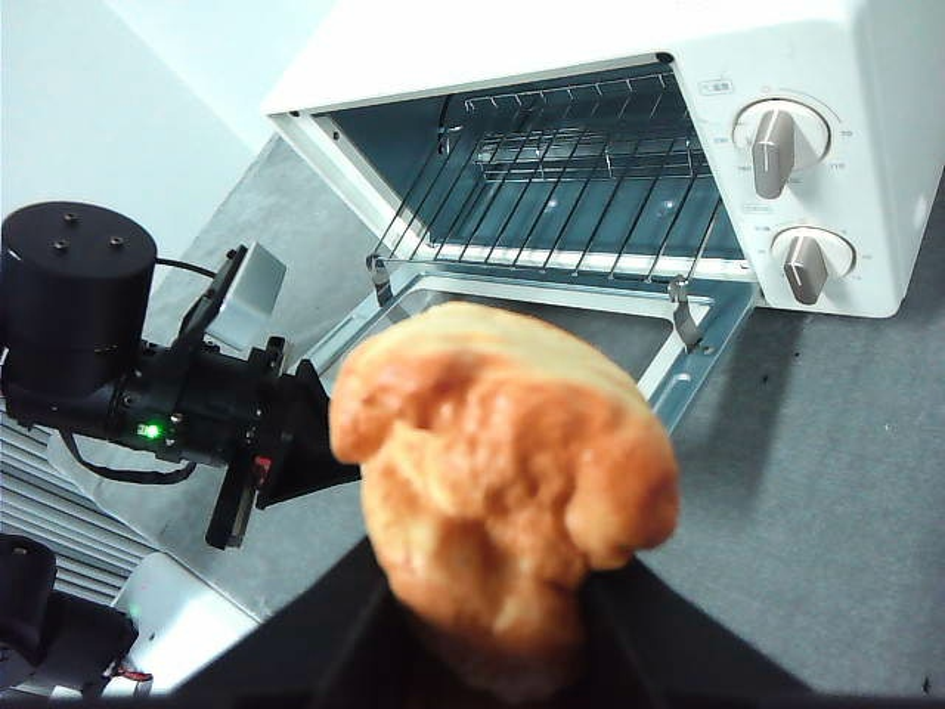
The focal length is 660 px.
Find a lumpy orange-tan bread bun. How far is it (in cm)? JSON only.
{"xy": [502, 473], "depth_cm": 7.9}
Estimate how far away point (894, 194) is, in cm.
27.8
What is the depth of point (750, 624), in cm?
31.7
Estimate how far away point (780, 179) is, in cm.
26.3
